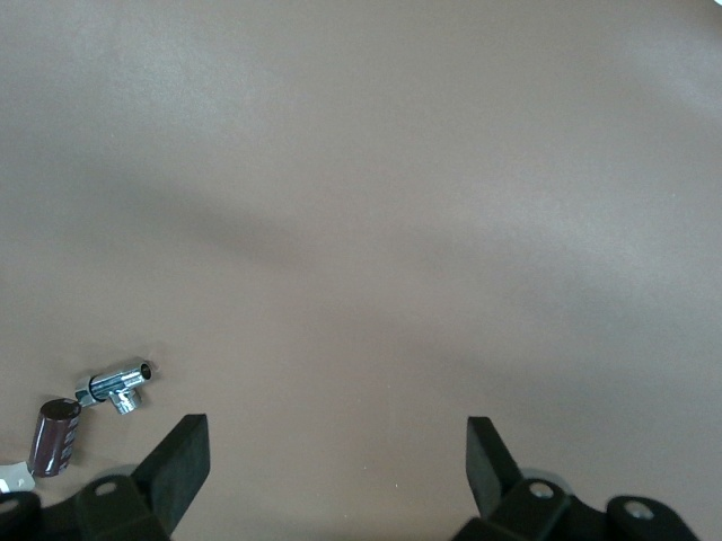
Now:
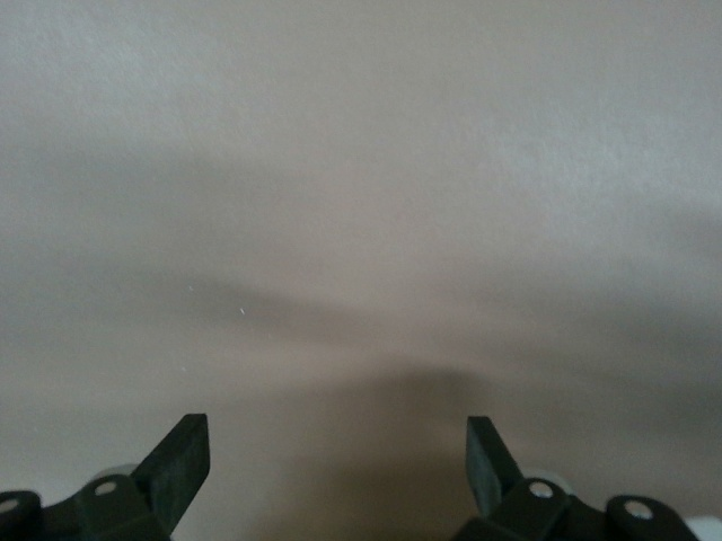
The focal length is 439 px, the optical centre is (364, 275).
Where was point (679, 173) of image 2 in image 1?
[692, 439]
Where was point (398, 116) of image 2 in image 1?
[527, 386]
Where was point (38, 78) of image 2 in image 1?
[298, 332]
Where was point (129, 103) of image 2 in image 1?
[355, 355]
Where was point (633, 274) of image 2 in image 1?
[652, 493]
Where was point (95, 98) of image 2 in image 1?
[332, 349]
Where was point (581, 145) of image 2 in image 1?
[635, 417]
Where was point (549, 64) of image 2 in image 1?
[626, 370]
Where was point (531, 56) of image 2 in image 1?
[616, 364]
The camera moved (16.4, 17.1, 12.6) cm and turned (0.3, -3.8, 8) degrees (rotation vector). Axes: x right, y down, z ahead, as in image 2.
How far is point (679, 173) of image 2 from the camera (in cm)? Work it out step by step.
In image 1: (692, 439)
Lens distortion: small
With the camera's turn undone = (692, 439) rotated by (-0.3, 3.8, -8) degrees = (762, 399)
Disparity in y = 399 - 173 = 226 px
Pixels from centre = 399 - 275 = 124 px
Depth = (focal length * move down - pixels from centre * move ahead) / disparity = (439 * 17.1 - 124 * 12.6) / 226 = (7506.9 - 1562.4) / 226 = 5944.5 / 226 = 26.3 cm
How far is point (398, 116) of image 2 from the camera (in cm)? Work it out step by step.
In image 1: (527, 386)
Lens distortion: small
With the camera's turn undone = (527, 386) rotated by (-0.3, 3.8, -8) degrees = (576, 365)
Disparity in y = 365 - 116 = 249 px
Pixels from centre = 365 - 275 = 90 px
Depth = (focal length * move down - pixels from centre * move ahead) / disparity = (439 * 17.1 - 90 * 12.6) / 249 = (7506.9 - 1134) / 249 = 6372.9 / 249 = 25.6 cm
